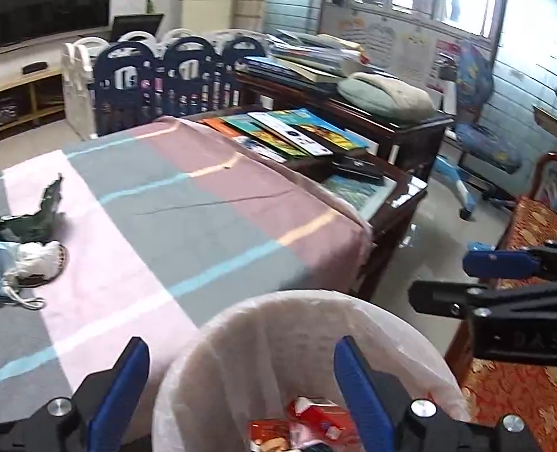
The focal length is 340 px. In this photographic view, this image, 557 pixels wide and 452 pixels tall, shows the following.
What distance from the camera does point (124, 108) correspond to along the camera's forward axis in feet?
4.959

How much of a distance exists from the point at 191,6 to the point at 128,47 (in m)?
1.312

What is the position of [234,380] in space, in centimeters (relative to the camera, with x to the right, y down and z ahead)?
(-4.1, 15.2, 30.2)

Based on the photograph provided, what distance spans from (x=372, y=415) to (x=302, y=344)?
280 millimetres

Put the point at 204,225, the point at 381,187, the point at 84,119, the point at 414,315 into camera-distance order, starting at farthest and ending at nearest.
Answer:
the point at 84,119 → the point at 414,315 → the point at 381,187 → the point at 204,225

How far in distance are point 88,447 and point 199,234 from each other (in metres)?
0.351

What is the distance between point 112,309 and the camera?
29.0cm

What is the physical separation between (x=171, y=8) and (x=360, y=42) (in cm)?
210.3

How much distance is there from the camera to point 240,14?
2601mm

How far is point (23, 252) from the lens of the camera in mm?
283

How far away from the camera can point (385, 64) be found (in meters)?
3.316

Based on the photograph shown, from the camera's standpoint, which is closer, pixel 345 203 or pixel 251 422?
pixel 251 422

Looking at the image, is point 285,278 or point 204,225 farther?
point 204,225

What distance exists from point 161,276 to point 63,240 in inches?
5.83

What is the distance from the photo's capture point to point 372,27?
3.203 metres

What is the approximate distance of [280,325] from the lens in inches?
13.10

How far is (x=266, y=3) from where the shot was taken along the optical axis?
8.450 feet

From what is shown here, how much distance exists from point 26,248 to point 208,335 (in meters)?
0.225

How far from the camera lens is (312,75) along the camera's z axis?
29.79 inches

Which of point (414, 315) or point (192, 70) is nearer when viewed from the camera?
point (414, 315)

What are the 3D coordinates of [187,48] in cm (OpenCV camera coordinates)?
(-45.6, -96.6, 156.9)

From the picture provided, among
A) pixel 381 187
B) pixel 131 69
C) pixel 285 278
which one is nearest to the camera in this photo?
pixel 285 278

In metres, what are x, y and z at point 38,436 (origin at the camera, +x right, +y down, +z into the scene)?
(-0.059, 0.052, 0.055)
